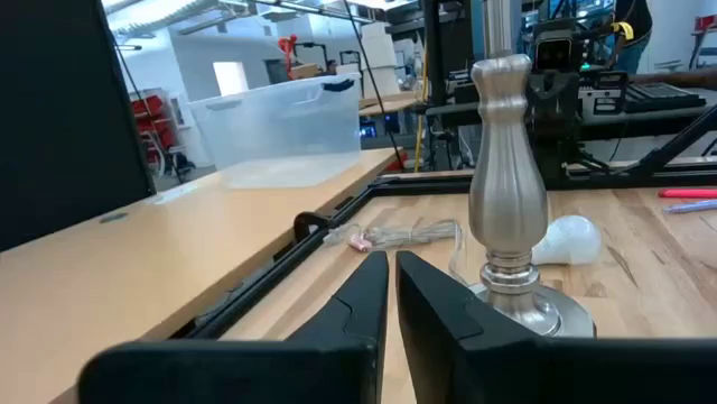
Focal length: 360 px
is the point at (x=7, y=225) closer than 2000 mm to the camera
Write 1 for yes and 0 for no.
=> 1
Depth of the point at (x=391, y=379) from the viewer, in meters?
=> 0.313 m
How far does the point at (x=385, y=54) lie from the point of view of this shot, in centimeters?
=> 222.4 cm
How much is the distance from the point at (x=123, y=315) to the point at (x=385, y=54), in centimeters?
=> 211.6 cm
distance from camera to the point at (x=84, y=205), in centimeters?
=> 100.0 cm
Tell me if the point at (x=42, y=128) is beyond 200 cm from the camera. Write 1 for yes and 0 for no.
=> 0
